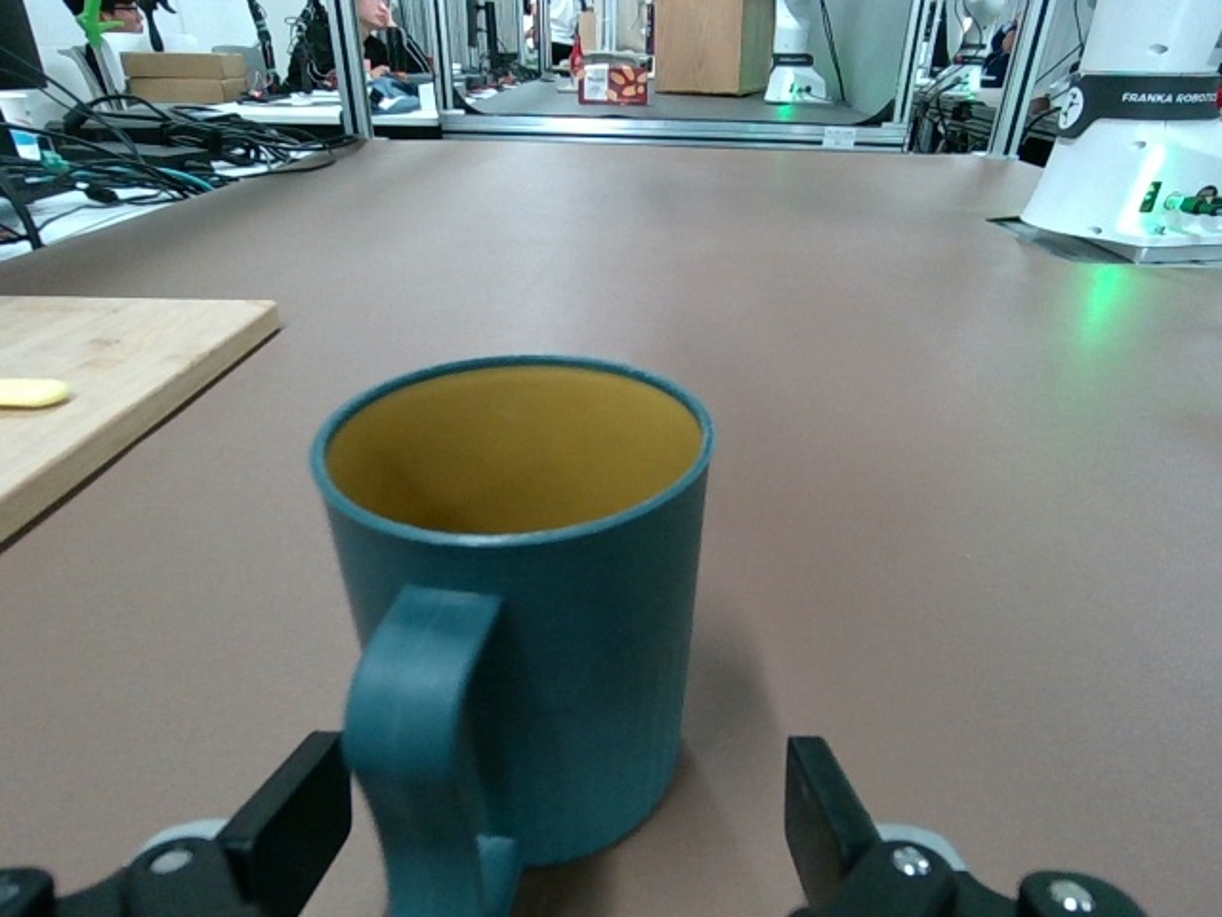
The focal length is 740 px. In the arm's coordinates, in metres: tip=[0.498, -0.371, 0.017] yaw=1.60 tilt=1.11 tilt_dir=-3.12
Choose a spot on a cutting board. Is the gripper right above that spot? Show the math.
Cutting board: at (134, 358)
Spot straight below the gripper: (574, 823)
Gap right in the picture ≈ -0.243 m
Gap up in the picture ≈ 0.256 m
Picture right, in the arm's axes = (cos(yaw), sin(yaw)) = (cos(1.60), sin(1.60)) = (-0.029, 1.000)
Picture up, in the arm's axes = (-sin(yaw), cos(yaw)) = (-1.000, -0.029)
Move = gap right · picture right + gap up · picture up = -0.243 · (-0.029, 1.000) + 0.256 · (-1.000, -0.029) = (-0.249, -0.250) m
Target = tip + move = (0.498, -0.371) + (-0.249, -0.250) = (0.249, -0.621) m
Length of the move = √((-0.249)² + (-0.250)²) = 0.353 m
Lined up (within 0.02 m)? 0.353 ≥ 0.02, so no
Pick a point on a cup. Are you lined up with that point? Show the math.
Cup: at (516, 497)
Spot straight below the gripper: (574, 823)
Gap right in the picture ≈ -0.014 m
Gap up in the picture ≈ 0.048 m
Picture right, in the arm's axes = (cos(yaw), sin(yaw)) = (cos(1.60), sin(1.60)) = (-0.029, 1.000)
Picture up, in the arm's axes = (-sin(yaw), cos(yaw)) = (-1.000, -0.029)
Move = gap right · picture right + gap up · picture up = -0.014 · (-0.029, 1.000) + 0.048 · (-1.000, -0.029) = (-0.048, -0.015) m
Target = tip + move = (0.498, -0.371) + (-0.048, -0.015) = (0.450, -0.386) m
Length of the move = √((-0.048)² + (-0.015)²) = 0.050 m
Lined up (within 0.02 m)? 0.050 ≥ 0.02, so no
